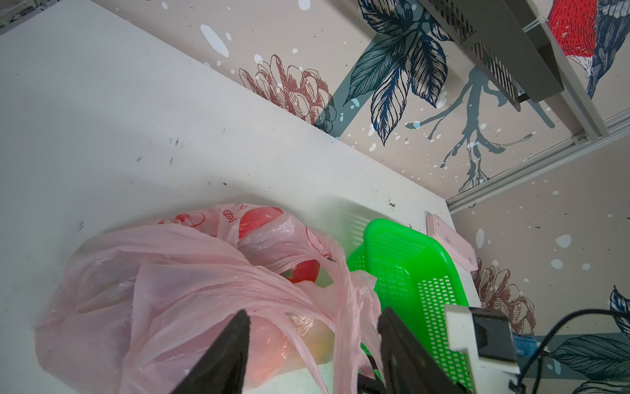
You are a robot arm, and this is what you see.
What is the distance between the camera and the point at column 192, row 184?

352 mm

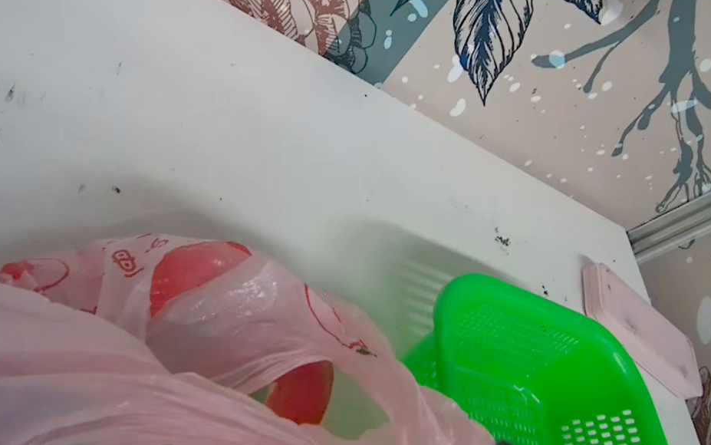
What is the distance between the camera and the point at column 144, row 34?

458 mm

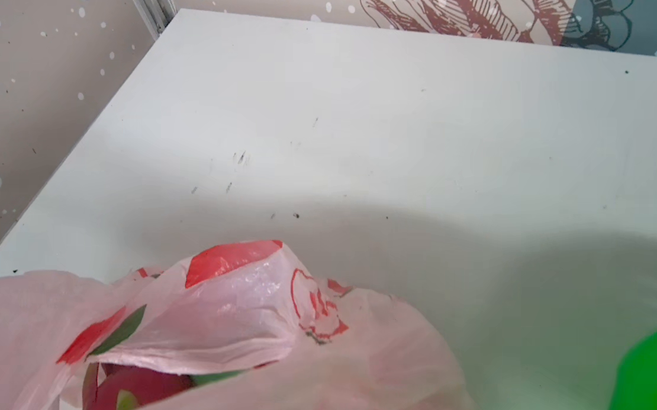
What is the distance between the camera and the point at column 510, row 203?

367 mm

